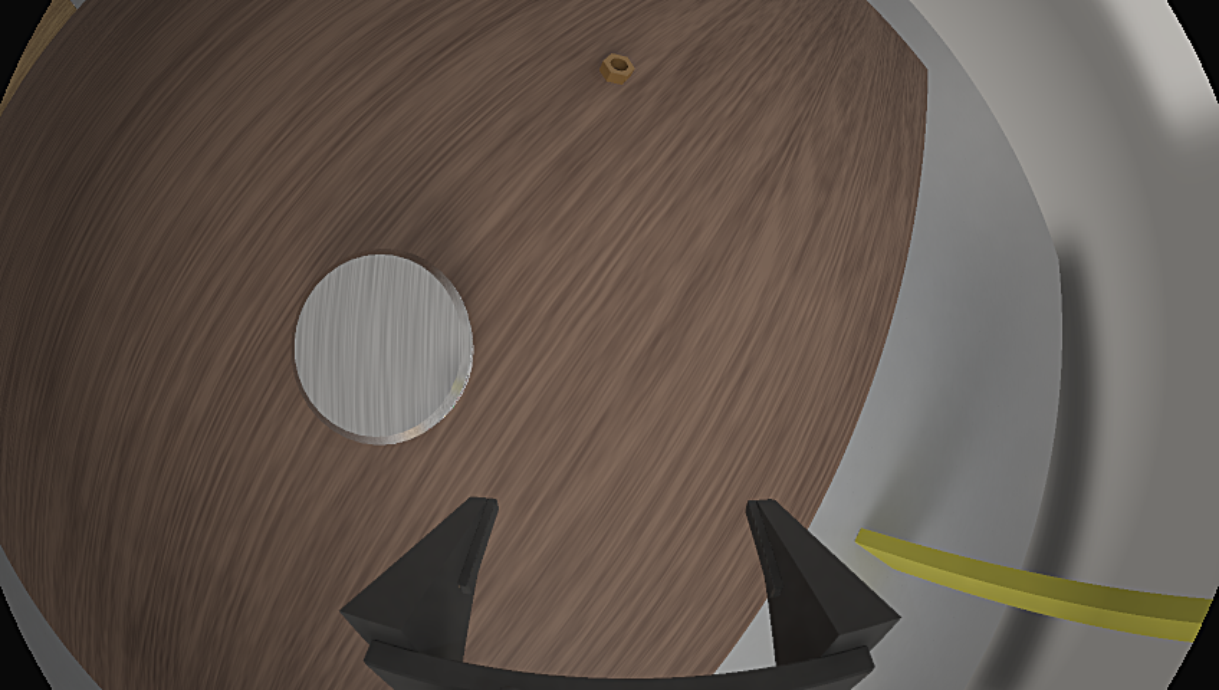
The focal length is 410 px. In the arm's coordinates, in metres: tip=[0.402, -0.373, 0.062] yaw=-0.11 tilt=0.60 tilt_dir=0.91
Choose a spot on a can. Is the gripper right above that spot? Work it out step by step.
Can: at (381, 347)
Where the gripper would land if it went straight down: (553, 448)
Error right in the picture ≈ -0.081 m
Error up in the picture ≈ 0.046 m
Picture right, in the arm's axes = (cos(yaw), sin(yaw)) = (cos(-0.11), sin(-0.11)) = (0.994, -0.110)
Picture up, in the arm's axes = (-sin(yaw), cos(yaw)) = (0.110, 0.994)
Move = error right * picture right + error up * picture up = -0.081 * (0.994, -0.110) + 0.046 * (0.110, 0.994) = (-0.075, 0.055) m
Target = tip + move = (0.402, -0.373) + (-0.075, 0.055) = (0.327, -0.318) m
Length of the move = sqrt((-0.075)^2 + 0.055^2) = 0.093 m
Lined up (within 0.02 m)? 0.093 >= 0.02, so no
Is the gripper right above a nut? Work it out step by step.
Nut: at (618, 63)
Where the gripper would land if it went straight down: (553, 448)
Error right in the picture ≈ 0.033 m
Error up in the picture ≈ 0.245 m
Picture right, in the arm's axes = (cos(yaw), sin(yaw)) = (cos(-0.11), sin(-0.11)) = (0.994, -0.110)
Picture up, in the arm's axes = (-sin(yaw), cos(yaw)) = (0.110, 0.994)
Move = error right * picture right + error up * picture up = 0.033 * (0.994, -0.110) + 0.245 * (0.110, 0.994) = (0.060, 0.240) m
Target = tip + move = (0.402, -0.373) + (0.060, 0.240) = (0.462, -0.133) m
Length of the move = sqrt(0.060^2 + 0.240^2) = 0.247 m
Lined up (within 0.02 m)? 0.247 >= 0.02, so no
